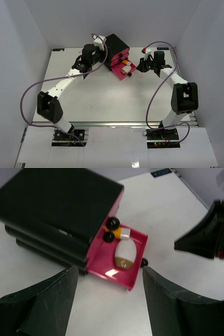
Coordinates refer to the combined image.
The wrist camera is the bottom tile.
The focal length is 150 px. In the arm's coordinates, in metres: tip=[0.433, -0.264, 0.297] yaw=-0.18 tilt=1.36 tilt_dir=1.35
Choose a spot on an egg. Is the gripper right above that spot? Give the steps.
Egg: at (125, 254)
Spot straight below the gripper: (92, 307)
Error right in the picture ≈ 0.078 m
Error up in the picture ≈ 0.135 m
Picture right, in the arm's axes = (cos(yaw), sin(yaw)) = (cos(-0.18), sin(-0.18)) = (0.984, -0.179)
Picture up, in the arm's axes = (-sin(yaw), cos(yaw)) = (0.179, 0.984)
Move = error right * picture right + error up * picture up = 0.078 * (0.984, -0.179) + 0.135 * (0.179, 0.984) = (0.101, 0.119) m
New position = tip + move = (0.433, -0.264) + (0.101, 0.119) = (0.534, -0.145) m
Distance to move = sqrt(0.101^2 + 0.119^2) = 0.156 m
Lined up (within 0.02 m)? 0.156 >= 0.02, so no
